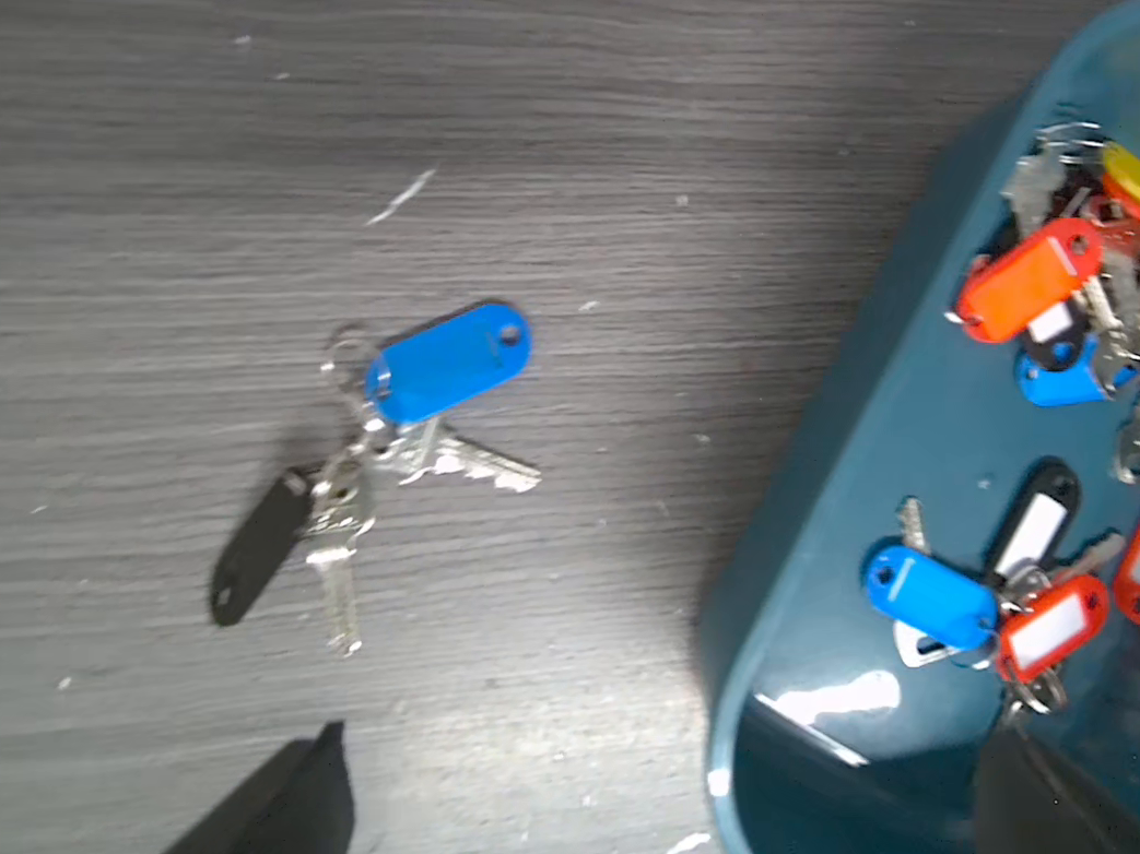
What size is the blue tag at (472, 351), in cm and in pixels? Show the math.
Real size ≈ 5.0 cm
Opposite edges: (372, 401), (528, 324)
Size in pixels = √((528 - 372)² + (401 - 324)²) = 174 px
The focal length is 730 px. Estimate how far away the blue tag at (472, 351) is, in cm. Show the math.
Depth = focal length · real size / size in pixels = 730 · 5.0 / 174 = 21.0 cm
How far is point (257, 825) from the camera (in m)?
0.075
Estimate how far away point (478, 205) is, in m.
0.219
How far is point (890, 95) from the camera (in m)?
0.240
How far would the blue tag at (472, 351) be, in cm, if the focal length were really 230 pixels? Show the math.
Depth = focal length · real size / size in pixels = 230 · 5.0 / 174 = 6.6 cm
